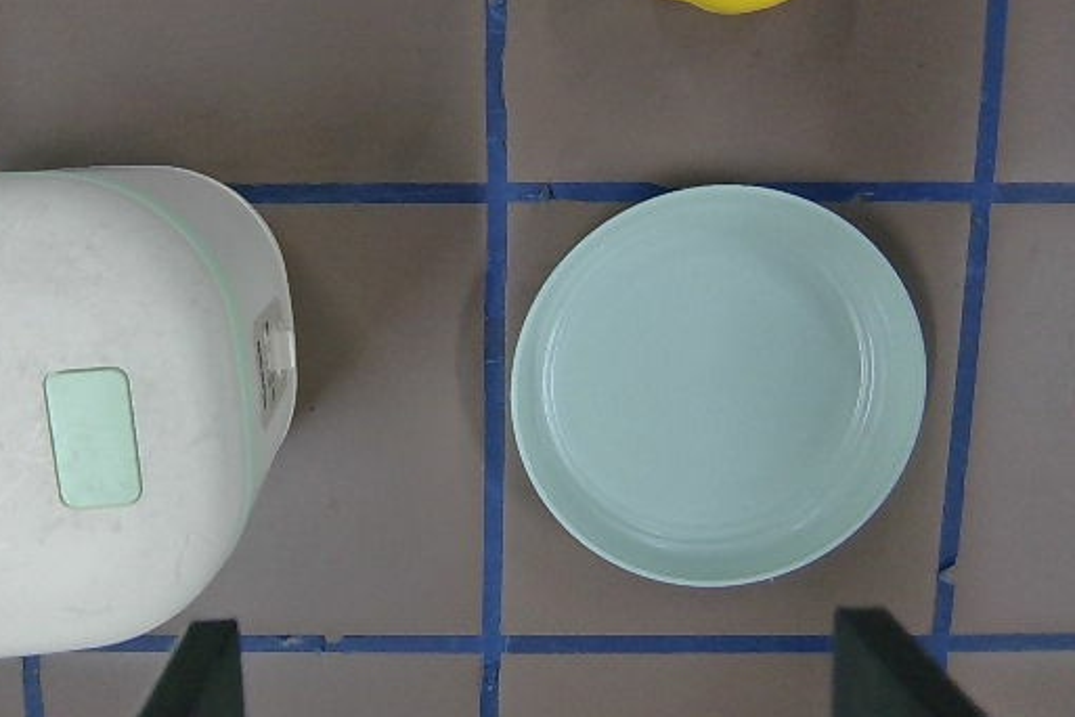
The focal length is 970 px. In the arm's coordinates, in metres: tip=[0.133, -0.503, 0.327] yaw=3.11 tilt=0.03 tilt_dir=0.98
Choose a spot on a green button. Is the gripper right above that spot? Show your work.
Green button: at (89, 403)
Spot straight below the gripper: (495, 319)
Error right in the picture ≈ -0.132 m
Error up in the picture ≈ 0.005 m, after correcting for the viewing angle (in raw pixels, the point is below the landing spot)
Picture right, in the arm's axes = (cos(yaw), sin(yaw)) = (cos(3.11), sin(3.11)) = (-1.000, 0.032)
Picture up, in the arm's axes = (-sin(yaw), cos(yaw)) = (-0.032, -1.000)
Move = error right · picture right + error up · picture up = -0.132 · (-1.000, 0.032) + 0.005 · (-0.032, -1.000) = (0.132, -0.009) m
Target = tip + move = (0.133, -0.503) + (0.132, -0.009) = (0.265, -0.512) m
Length of the move = √(0.132² + (-0.009)²) = 0.132 m
Lined up (within 0.02 m)? 0.132 ≥ 0.02, so no
